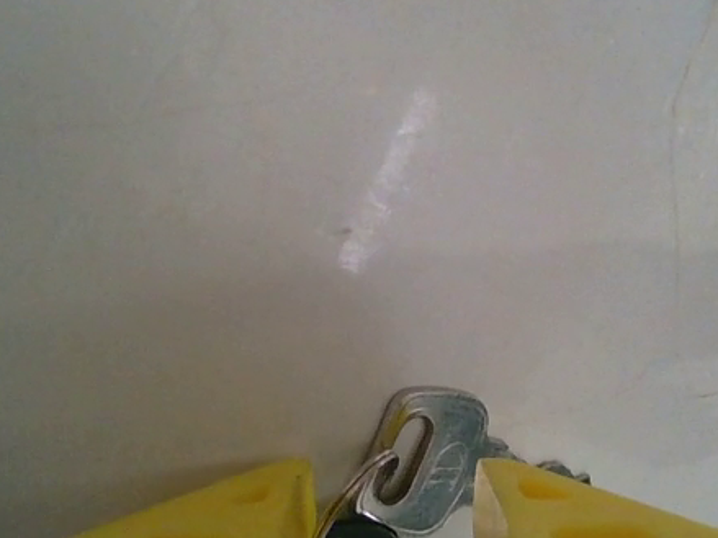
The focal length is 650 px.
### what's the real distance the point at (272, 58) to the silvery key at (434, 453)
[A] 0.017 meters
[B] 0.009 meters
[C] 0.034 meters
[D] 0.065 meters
D

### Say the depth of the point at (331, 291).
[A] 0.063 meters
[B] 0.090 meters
B

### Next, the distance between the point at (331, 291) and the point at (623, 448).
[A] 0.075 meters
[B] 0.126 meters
A

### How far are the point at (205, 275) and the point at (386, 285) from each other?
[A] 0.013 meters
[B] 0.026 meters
B

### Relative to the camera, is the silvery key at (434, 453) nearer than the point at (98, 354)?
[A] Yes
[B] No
B

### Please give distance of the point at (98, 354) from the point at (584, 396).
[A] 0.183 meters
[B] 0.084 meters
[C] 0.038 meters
B

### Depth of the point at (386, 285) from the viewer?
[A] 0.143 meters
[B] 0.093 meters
B

